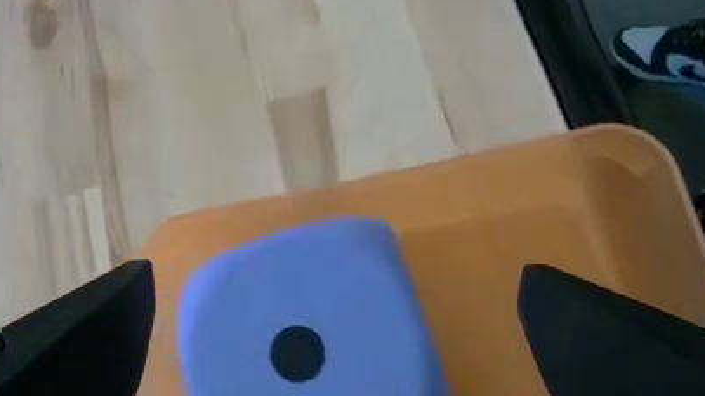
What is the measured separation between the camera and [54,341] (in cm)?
6.9

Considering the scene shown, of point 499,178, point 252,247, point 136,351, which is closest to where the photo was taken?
point 136,351

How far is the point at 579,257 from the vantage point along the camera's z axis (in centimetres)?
25.7

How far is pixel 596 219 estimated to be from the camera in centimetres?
25.7

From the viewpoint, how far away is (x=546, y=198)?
26.4cm

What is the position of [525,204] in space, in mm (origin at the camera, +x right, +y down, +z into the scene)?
(77, 3, 264)

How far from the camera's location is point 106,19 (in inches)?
12.18

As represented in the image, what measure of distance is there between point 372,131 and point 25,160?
0.619ft

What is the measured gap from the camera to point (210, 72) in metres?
0.295

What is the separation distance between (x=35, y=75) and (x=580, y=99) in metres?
0.289

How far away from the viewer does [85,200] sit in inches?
10.99

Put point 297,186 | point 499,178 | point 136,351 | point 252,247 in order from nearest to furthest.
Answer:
1. point 136,351
2. point 252,247
3. point 499,178
4. point 297,186

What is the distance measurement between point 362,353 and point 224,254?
5.5cm

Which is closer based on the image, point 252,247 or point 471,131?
point 252,247

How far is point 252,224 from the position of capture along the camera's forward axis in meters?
0.211

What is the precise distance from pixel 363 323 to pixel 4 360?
0.401 feet

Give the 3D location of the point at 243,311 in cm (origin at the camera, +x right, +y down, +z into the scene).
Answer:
(-3.5, 3.7, 17.8)

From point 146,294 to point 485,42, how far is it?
0.772ft

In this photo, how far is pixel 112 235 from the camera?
0.273 meters

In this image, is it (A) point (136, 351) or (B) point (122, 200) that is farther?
(B) point (122, 200)

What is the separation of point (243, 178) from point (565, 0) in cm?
17.7

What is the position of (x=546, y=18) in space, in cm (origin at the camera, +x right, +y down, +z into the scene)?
(9.4, -8.8, 28.8)
